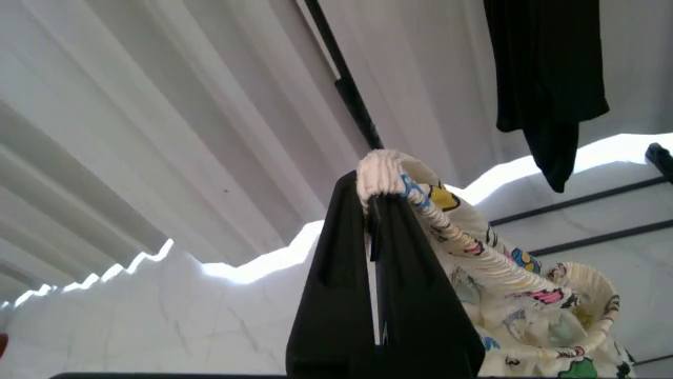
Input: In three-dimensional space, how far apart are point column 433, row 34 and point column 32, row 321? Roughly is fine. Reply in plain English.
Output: The Euclidean distance from point column 433, row 34 to point column 32, row 321 measures 253 centimeters.
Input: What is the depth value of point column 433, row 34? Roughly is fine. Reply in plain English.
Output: The camera depth at point column 433, row 34 is 94 centimeters.
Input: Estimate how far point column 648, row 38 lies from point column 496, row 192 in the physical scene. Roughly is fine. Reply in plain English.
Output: The real-world distance between point column 496, row 192 and point column 648, row 38 is approximately 57 centimeters.
